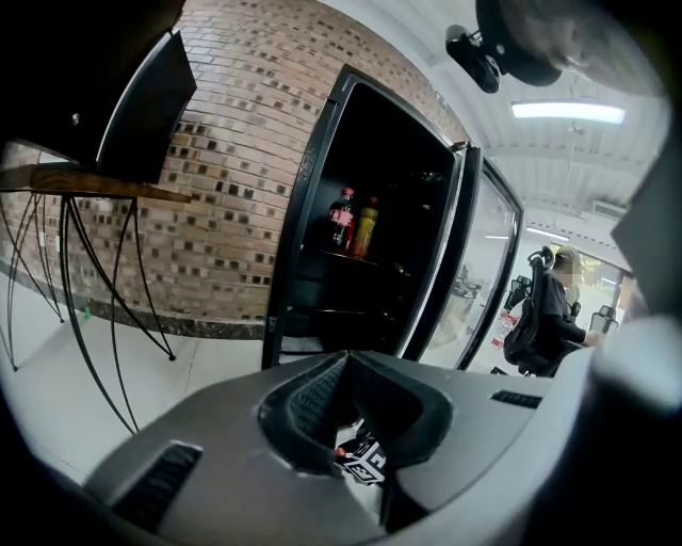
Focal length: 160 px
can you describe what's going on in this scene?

a gripper is facing an open black fridge that has a few drinks on a shelf, next to a brick wall. there's a wooden table with thin black metal legs on the left, and on the right someone is sitting in a black office chair. the room has a pale floor and a white ceiling with bright lights.

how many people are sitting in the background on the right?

there's one person sitting there.

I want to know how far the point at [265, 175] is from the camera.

67.1 cm.

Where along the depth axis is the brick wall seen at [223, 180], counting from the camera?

59.0 cm.

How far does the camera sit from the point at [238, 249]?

71.3 cm.

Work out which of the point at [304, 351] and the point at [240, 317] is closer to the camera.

The point at [304, 351].

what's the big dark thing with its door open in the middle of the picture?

a fridge

